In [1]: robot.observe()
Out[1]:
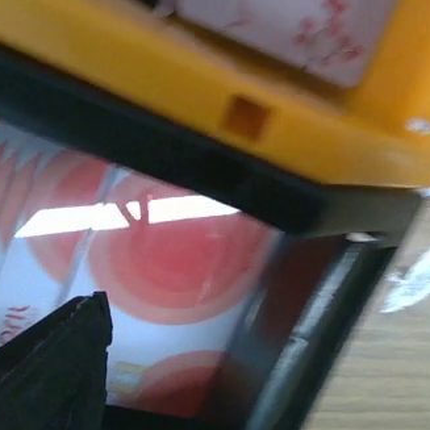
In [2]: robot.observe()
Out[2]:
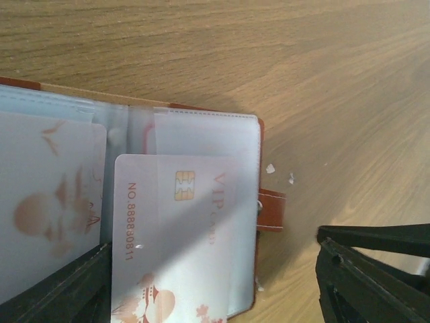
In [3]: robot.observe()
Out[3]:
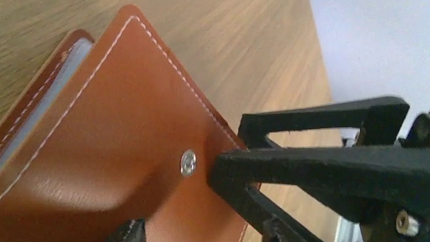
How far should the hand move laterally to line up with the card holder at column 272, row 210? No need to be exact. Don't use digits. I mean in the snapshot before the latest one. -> right three centimetres
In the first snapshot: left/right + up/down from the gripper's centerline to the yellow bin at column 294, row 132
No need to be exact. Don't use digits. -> right zero centimetres, up four centimetres
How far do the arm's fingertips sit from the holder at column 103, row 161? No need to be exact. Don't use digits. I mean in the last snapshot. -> four centimetres
